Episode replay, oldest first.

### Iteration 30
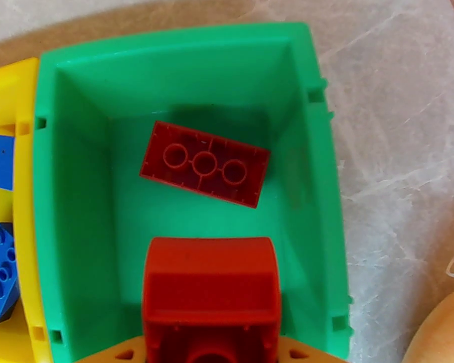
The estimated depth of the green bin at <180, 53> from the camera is 13.1 cm.
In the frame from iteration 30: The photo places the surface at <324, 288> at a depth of 11.9 cm.

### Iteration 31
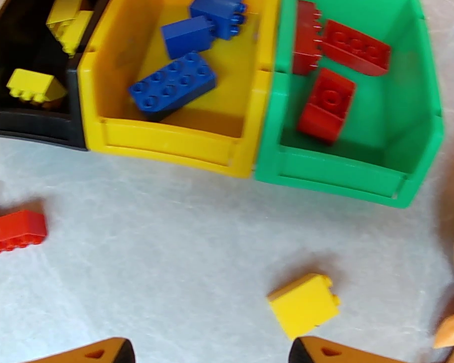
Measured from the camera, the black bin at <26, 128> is 23.0 cm away.

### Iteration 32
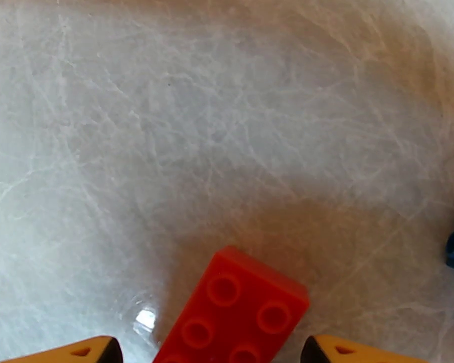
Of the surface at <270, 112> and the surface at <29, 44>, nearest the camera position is the surface at <270, 112>.
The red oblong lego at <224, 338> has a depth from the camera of 9.0 cm.
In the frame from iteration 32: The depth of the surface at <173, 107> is 12.2 cm.
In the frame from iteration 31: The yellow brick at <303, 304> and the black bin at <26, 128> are 24.4 cm apart.
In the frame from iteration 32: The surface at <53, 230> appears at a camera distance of 12.9 cm.
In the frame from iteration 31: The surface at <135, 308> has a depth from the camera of 23.5 cm.
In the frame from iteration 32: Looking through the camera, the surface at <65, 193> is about 12.8 cm away.
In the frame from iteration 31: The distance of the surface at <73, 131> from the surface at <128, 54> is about 7.6 cm.
